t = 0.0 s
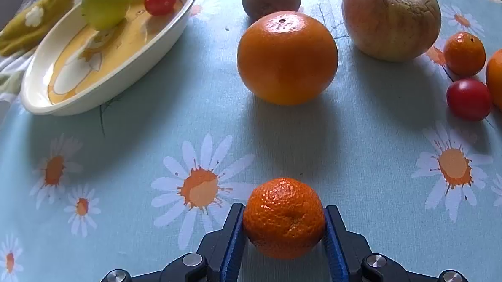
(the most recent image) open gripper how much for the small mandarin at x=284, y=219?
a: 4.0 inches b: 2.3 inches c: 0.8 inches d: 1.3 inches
d
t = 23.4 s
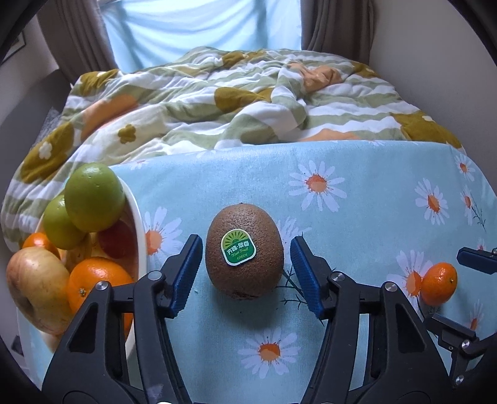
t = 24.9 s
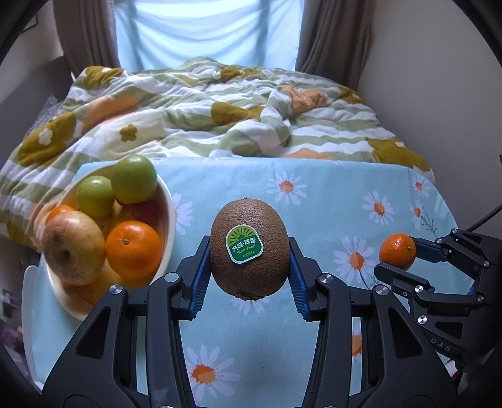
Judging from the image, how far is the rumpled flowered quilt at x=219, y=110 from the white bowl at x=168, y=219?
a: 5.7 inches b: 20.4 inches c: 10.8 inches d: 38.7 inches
b
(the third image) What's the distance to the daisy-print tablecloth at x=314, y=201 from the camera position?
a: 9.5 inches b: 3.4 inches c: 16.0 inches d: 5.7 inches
a
